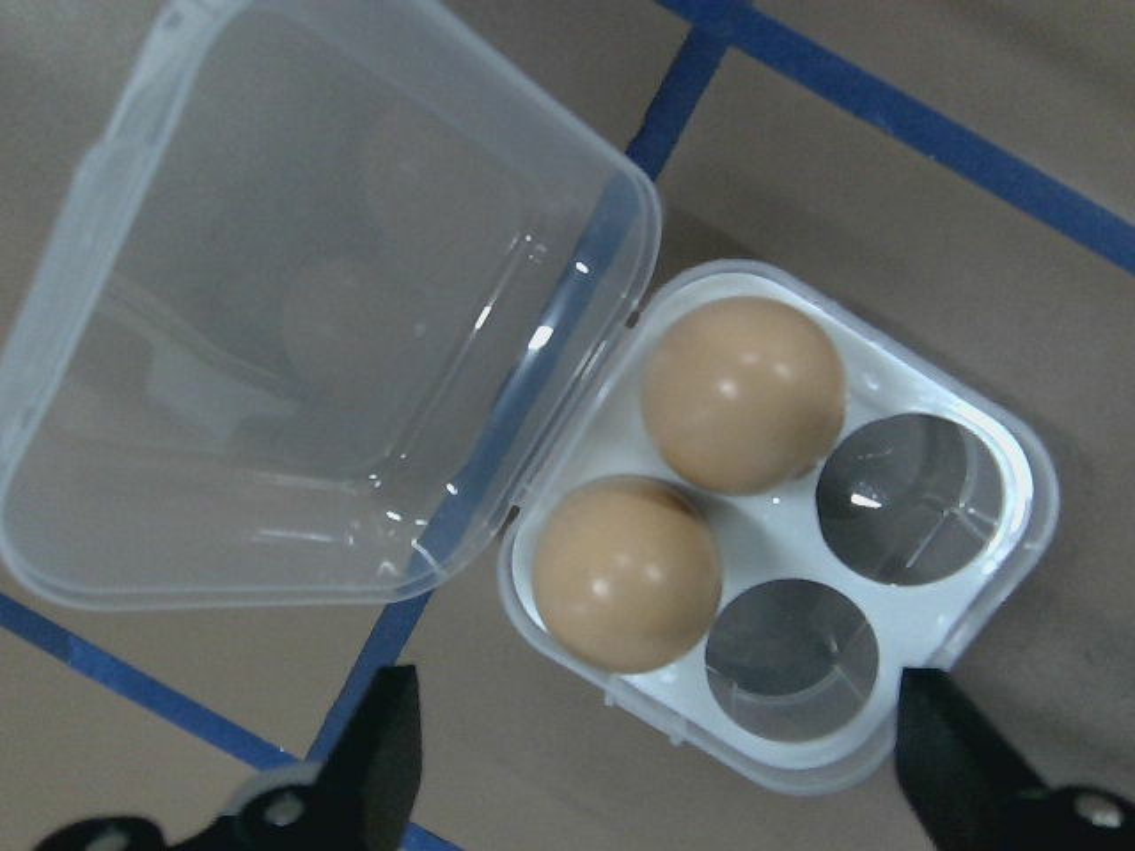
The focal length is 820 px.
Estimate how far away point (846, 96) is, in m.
0.199
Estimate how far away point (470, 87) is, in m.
0.206
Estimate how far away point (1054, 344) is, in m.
0.205
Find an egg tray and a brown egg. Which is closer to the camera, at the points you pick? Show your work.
Egg tray: at (931, 497), depth ≈ 21.1 cm
Brown egg: at (628, 571), depth ≈ 16.6 cm
Depths: 16.6 < 21.1
Closer: brown egg
